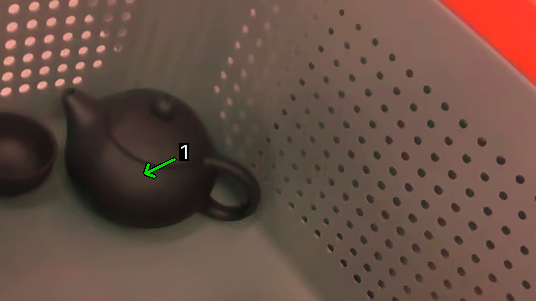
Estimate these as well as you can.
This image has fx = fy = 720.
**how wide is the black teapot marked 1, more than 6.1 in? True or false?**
False

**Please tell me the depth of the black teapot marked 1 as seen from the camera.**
14.3 in

